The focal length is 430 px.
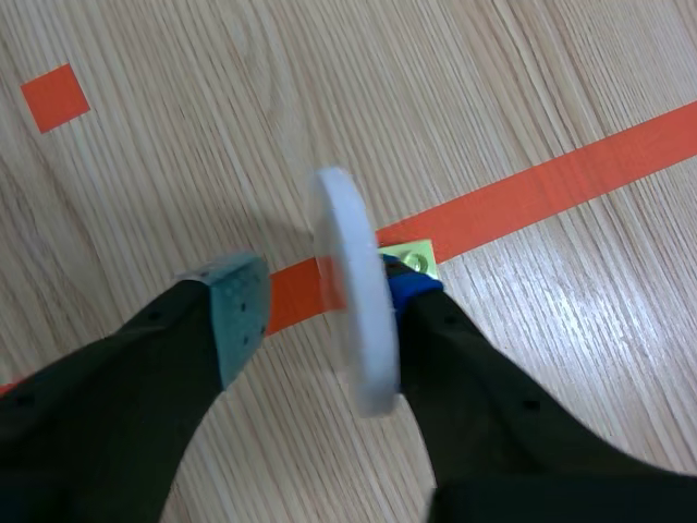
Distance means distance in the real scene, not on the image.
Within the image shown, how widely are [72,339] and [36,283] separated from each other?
0.02 m

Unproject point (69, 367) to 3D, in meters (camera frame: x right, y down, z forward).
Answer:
(-0.046, 0.018, 0.068)

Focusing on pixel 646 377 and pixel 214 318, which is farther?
pixel 646 377

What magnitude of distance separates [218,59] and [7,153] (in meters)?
0.09

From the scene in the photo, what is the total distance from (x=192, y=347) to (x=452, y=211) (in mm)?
107

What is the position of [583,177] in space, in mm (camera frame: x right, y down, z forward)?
(90, -32, 166)

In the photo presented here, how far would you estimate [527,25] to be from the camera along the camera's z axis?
16.9cm

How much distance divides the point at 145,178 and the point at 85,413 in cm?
11.5

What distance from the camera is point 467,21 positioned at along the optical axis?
16.8 centimetres

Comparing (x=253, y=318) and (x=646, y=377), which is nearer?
(x=253, y=318)

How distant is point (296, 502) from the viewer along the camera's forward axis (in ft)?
0.50

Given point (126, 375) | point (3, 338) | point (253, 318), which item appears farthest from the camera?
point (3, 338)

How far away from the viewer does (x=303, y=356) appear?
0.16 meters

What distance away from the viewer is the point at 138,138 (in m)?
0.16

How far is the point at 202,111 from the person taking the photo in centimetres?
16.1

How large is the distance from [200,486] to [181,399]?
8.2cm

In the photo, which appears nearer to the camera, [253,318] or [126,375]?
[126,375]

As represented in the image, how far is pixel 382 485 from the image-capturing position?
15.5cm

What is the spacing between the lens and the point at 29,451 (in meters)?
0.05

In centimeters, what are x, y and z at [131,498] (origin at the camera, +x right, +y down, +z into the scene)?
(-3.9, 4.2, 7.4)

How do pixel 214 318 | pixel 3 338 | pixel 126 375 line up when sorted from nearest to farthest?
pixel 126 375
pixel 214 318
pixel 3 338

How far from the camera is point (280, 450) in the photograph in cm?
15.4

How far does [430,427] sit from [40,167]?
16.5 centimetres
